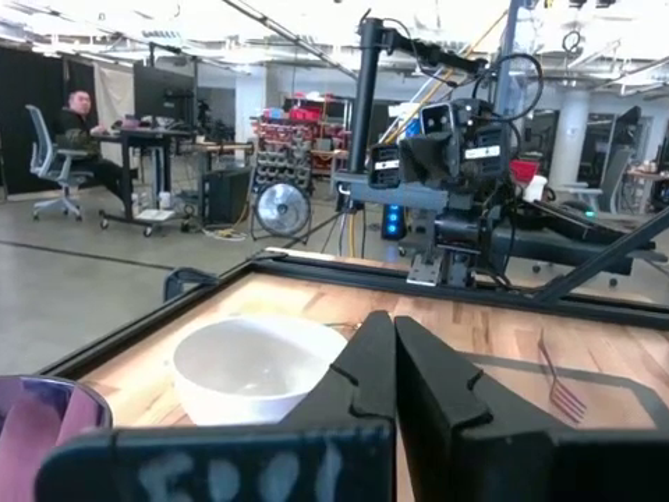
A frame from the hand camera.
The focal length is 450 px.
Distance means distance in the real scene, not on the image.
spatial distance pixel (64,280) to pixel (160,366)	2.3 m
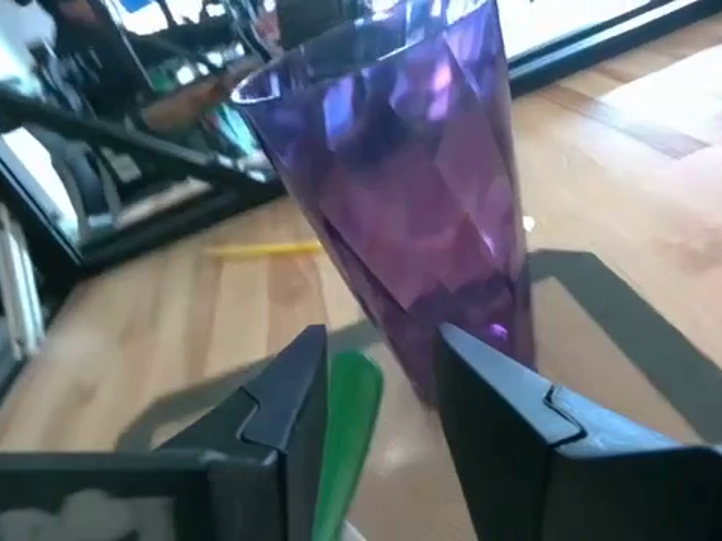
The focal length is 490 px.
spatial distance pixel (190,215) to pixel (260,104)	0.4 m
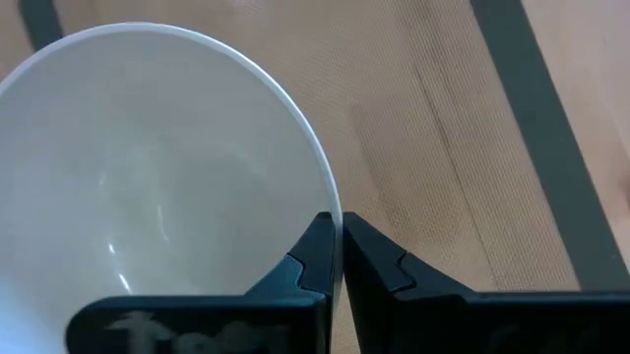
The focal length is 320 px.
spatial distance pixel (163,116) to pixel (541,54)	0.2 m
